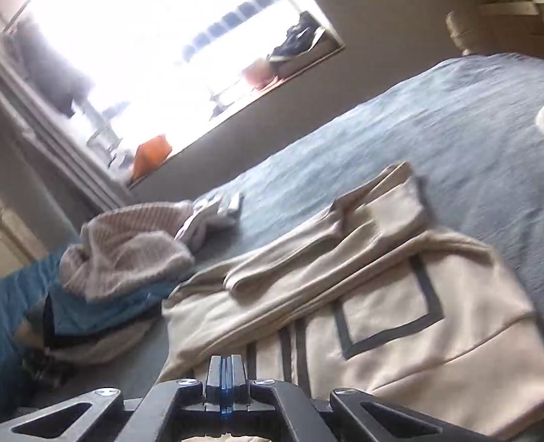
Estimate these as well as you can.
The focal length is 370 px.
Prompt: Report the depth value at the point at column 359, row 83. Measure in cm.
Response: ~171.1 centimetres

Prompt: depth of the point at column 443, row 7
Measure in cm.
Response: ~144.3 centimetres

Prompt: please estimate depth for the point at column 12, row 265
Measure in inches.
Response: ~56.4 inches

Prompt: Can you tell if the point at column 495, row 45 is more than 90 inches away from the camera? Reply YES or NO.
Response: NO

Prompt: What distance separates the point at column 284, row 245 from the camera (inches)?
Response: ~23.7 inches

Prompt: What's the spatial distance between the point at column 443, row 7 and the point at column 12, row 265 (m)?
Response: ~2.383 metres

